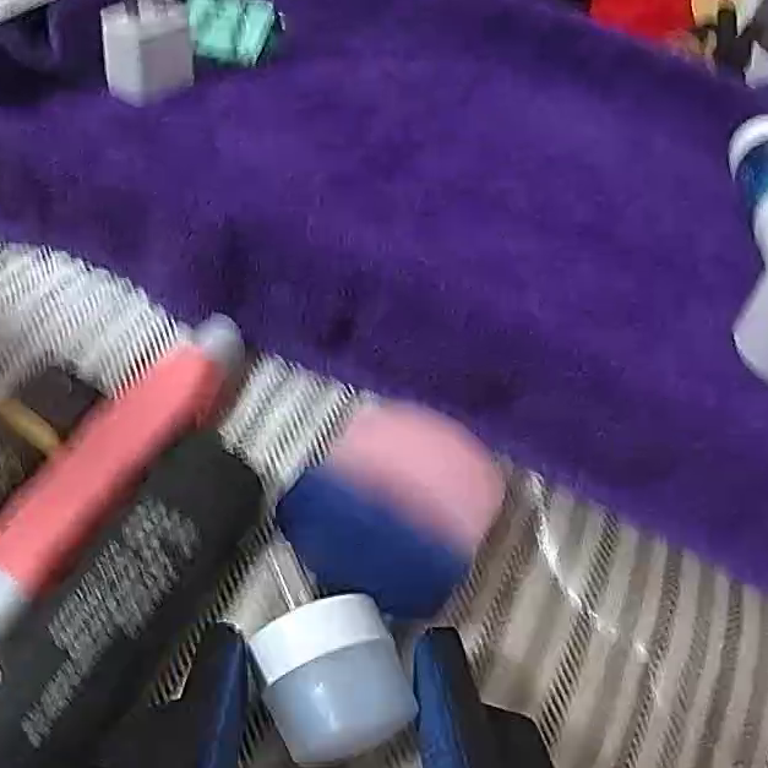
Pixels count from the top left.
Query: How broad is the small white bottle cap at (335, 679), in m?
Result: 0.022 m
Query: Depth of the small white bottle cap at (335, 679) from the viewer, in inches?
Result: 4.3 in
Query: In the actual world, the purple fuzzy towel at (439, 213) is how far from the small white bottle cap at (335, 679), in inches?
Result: 5.8 in
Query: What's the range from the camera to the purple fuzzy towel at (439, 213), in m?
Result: 0.209 m
